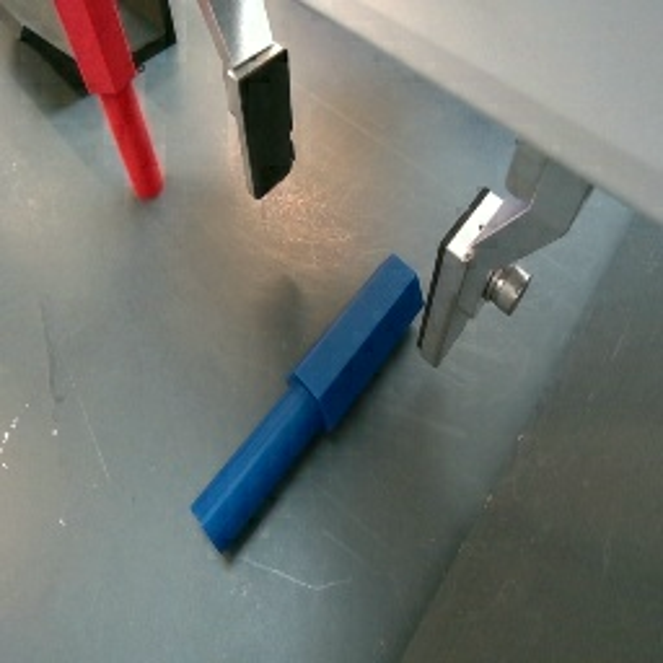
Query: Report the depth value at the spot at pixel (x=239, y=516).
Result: The scene depth at the spot at pixel (x=239, y=516) is 4.8 inches.
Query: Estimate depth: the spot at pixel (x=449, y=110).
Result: The spot at pixel (x=449, y=110) sits 9.2 inches from the camera.
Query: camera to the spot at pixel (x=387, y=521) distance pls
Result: The depth of the spot at pixel (x=387, y=521) is 5.3 inches.
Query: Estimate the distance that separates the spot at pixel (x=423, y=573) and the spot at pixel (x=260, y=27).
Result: A string stretched from the spot at pixel (x=423, y=573) to the spot at pixel (x=260, y=27) would measure 6.2 inches.
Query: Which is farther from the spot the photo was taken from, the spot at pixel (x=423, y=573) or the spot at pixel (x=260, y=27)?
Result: Of the spot at pixel (x=423, y=573) and the spot at pixel (x=260, y=27), the one sitting further away is the spot at pixel (x=260, y=27).
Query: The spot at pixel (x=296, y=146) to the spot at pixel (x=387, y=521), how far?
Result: The actual distance between the spot at pixel (x=296, y=146) and the spot at pixel (x=387, y=521) is close to 6.1 inches.
